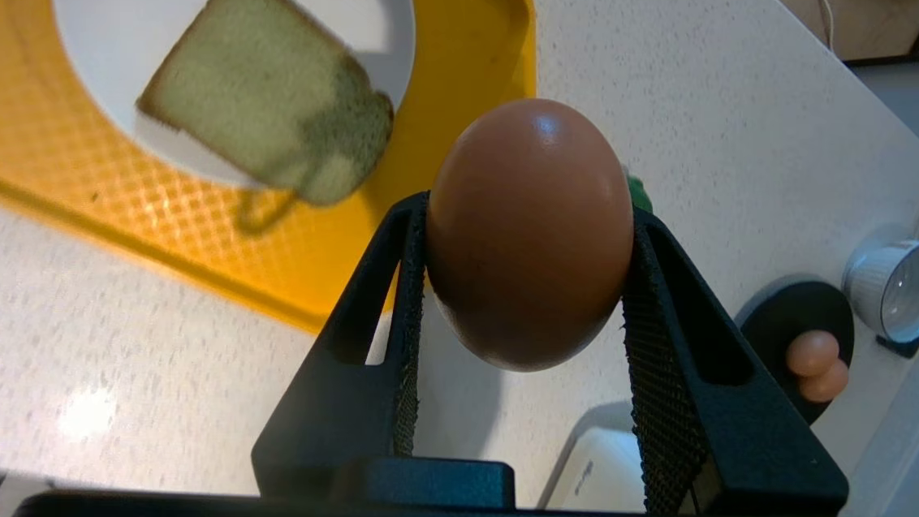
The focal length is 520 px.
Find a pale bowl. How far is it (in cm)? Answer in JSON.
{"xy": [902, 290], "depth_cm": 60.1}
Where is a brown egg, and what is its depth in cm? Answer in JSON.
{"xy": [529, 233], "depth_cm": 9.7}
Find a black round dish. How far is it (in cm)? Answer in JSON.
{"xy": [795, 321], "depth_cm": 59.0}
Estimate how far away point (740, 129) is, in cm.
49.5
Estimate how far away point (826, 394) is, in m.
0.586
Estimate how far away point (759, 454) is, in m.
0.069
